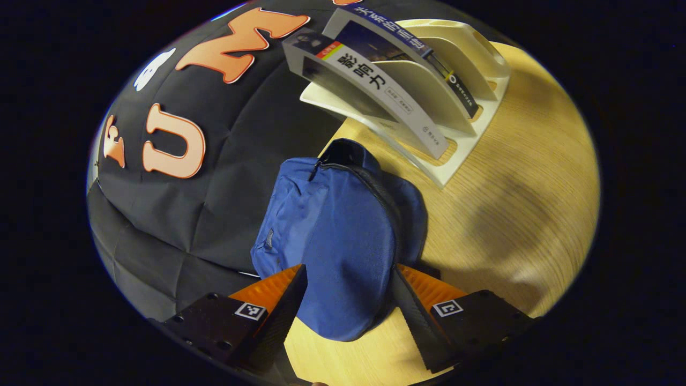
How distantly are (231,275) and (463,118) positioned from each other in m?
0.959

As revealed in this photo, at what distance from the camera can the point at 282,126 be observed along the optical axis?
0.490 meters

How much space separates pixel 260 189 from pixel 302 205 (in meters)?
0.396

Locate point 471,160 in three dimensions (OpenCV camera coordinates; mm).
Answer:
(159, -50, 164)

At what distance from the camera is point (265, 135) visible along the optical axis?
1.589 feet

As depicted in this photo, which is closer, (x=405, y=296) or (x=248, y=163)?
(x=405, y=296)

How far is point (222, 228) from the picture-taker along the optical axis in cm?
61.1

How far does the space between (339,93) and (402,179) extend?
6.95 inches

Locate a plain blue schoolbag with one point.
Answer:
(337, 236)

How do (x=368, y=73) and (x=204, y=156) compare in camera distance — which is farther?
(x=204, y=156)

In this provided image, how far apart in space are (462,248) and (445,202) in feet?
0.217

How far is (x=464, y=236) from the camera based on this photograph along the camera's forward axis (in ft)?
0.468

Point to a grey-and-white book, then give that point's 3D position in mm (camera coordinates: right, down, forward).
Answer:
(370,91), at (27, -115, 136)

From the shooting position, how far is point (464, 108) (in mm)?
155

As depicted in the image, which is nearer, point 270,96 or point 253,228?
point 270,96

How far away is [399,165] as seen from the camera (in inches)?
10.61

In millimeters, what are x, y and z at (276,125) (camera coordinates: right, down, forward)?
(-212, -258, 477)

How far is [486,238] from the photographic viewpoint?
120 mm

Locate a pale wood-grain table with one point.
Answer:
(514, 203)

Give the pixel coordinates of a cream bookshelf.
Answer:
(439,96)

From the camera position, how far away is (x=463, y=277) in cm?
12.1
